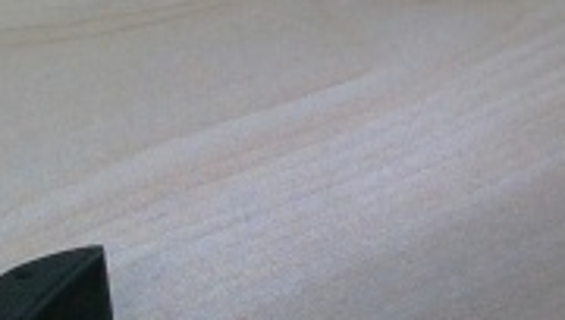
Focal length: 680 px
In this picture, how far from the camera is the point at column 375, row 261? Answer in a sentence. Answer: It's about 11.6 centimetres away.
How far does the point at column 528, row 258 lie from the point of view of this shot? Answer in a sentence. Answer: The camera is 11.3 centimetres from the point at column 528, row 258.
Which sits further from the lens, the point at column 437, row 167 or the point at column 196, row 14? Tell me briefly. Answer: Farther: the point at column 196, row 14
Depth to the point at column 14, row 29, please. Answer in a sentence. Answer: Its depth is about 15.5 centimetres.
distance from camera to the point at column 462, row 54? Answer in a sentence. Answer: I'd say 14.2 centimetres.
